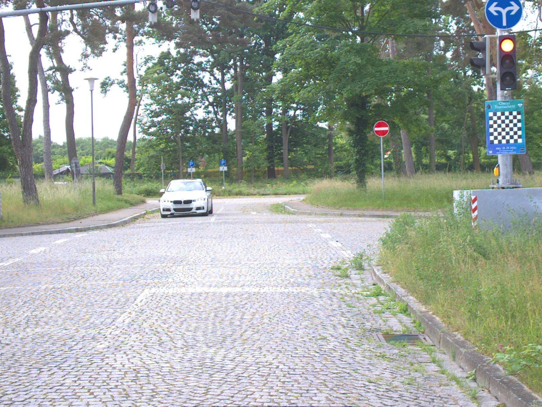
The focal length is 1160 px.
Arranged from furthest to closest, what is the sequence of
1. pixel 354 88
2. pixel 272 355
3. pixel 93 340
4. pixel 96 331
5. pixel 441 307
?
pixel 354 88
pixel 441 307
pixel 96 331
pixel 93 340
pixel 272 355

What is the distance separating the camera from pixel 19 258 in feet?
72.2

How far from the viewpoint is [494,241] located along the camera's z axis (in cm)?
1476

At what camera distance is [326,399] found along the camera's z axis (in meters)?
7.92

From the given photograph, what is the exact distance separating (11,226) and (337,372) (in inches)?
1067

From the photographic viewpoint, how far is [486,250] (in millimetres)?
14236

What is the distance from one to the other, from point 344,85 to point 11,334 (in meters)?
36.5

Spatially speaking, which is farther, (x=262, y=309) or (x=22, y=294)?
(x=22, y=294)

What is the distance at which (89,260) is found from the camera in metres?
20.8

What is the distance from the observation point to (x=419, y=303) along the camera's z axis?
13.0m

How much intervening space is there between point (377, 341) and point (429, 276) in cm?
288

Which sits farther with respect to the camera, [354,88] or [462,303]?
[354,88]

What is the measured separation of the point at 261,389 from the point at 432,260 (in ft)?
21.8

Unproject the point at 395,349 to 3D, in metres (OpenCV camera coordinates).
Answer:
(1.13, 1.32, 10.56)

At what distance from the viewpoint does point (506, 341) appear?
9372 millimetres

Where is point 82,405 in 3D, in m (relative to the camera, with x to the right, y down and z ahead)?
(-1.24, 1.32, 7.64)

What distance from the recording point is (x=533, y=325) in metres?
9.57

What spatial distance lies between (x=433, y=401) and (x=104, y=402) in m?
2.30

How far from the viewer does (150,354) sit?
9657mm

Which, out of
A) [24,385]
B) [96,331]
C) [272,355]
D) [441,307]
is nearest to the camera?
[24,385]

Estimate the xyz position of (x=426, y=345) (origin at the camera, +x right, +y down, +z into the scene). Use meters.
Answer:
(1.45, 1.32, 10.84)

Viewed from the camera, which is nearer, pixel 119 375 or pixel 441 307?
pixel 119 375

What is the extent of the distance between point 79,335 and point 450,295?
3.87 metres
